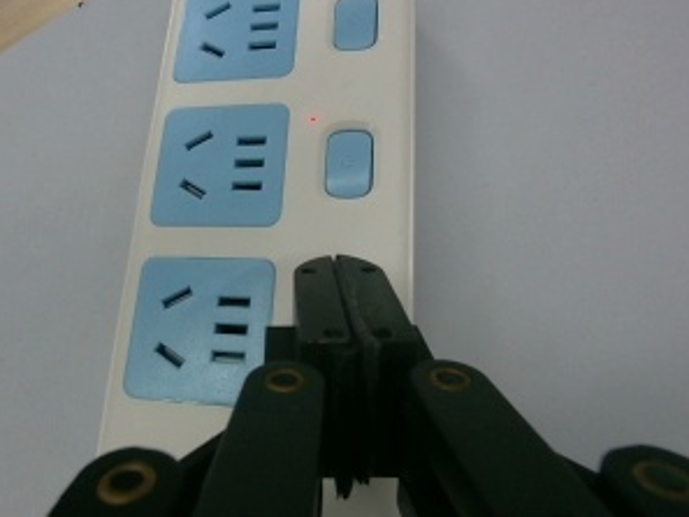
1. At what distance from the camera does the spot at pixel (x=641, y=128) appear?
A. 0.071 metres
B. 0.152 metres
B
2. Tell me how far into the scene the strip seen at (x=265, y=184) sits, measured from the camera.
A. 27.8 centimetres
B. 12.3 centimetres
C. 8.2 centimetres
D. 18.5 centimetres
B
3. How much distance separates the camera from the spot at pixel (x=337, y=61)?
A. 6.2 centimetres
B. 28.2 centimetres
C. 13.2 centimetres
C
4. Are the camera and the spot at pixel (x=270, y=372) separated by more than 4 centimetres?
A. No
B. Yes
B
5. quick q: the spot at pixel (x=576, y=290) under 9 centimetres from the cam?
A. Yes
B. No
B
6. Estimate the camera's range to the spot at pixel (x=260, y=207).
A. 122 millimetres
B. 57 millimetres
A
